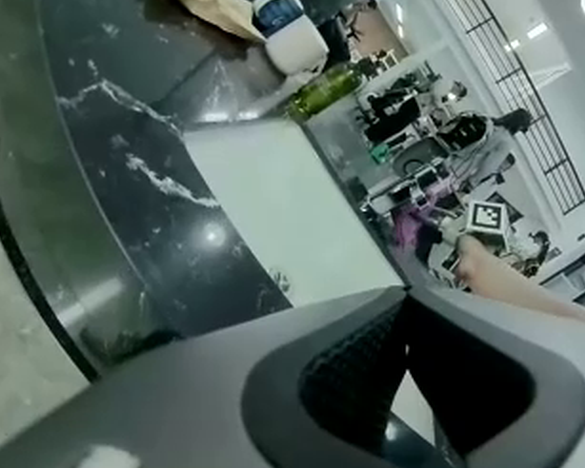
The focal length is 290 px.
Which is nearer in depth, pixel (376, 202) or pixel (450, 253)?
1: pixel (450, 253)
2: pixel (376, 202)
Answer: 1
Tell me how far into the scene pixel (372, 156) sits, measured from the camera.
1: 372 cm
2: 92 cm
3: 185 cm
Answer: 1
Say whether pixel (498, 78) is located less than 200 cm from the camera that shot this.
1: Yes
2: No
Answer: 2
